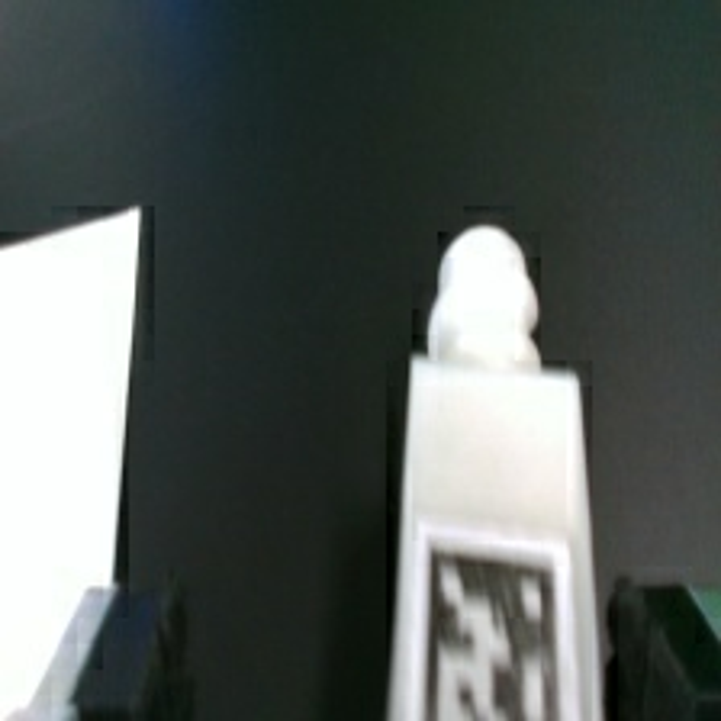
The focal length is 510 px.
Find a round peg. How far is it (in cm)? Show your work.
Location: (484, 297)
Edges: (436, 297), (535, 297)
Span in the image = 535 - 436 = 99 px
True span ≈ 2.1 cm
Depth = focal length · true span / span in the image = 510 · 2.1 / 99 = 10.8 cm
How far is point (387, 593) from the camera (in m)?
0.11
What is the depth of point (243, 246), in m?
0.15
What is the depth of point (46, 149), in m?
0.17
